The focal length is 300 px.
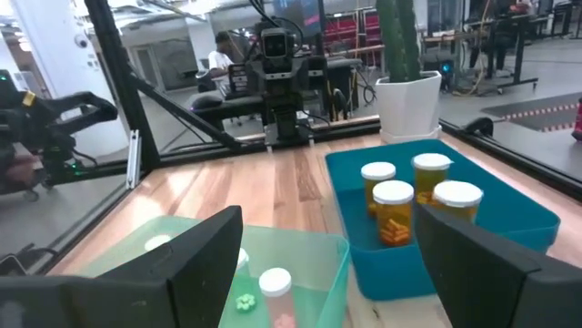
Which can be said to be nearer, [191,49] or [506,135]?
[506,135]

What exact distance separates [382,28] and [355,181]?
0.357 metres

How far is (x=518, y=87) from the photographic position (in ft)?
16.176

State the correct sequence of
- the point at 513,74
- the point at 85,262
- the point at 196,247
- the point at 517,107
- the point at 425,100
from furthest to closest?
the point at 513,74 → the point at 517,107 → the point at 425,100 → the point at 85,262 → the point at 196,247

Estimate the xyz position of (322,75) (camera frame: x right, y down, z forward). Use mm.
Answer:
(53, -181, 574)

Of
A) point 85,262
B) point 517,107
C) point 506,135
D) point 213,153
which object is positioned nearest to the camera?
point 85,262

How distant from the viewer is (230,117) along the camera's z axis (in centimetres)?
128.3

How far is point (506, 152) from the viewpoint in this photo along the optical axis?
20.36 inches

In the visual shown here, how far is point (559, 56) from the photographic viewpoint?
17.061 feet

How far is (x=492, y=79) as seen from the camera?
4.909 meters

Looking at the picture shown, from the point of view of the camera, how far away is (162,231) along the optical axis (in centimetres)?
36.8

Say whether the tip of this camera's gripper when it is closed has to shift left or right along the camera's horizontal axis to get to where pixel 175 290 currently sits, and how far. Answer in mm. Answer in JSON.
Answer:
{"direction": "left", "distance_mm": 38}

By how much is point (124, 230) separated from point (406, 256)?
1.536ft

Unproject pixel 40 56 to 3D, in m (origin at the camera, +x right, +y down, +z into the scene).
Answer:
(-2.541, -1.111, 2.924)

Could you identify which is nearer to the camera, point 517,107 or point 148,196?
point 148,196

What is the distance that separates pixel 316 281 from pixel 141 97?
68.9cm

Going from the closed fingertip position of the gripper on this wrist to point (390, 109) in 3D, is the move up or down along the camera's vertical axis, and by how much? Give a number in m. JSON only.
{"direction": "up", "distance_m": 0.147}

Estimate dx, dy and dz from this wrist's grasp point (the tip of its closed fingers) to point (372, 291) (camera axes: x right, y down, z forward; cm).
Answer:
(6.3, 9.7, 17.0)

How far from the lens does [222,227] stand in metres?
0.091

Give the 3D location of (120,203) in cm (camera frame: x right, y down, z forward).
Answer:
(-36.6, 7.4, 61.6)

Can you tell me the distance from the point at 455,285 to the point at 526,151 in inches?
140.41

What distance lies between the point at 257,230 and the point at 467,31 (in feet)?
19.025

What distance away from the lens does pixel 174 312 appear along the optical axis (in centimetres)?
6.6

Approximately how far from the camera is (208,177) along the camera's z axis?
0.675 meters

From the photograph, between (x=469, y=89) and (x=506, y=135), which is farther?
(x=469, y=89)

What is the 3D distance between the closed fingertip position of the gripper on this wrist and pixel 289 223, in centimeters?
34.0

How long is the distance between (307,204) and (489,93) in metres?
5.490
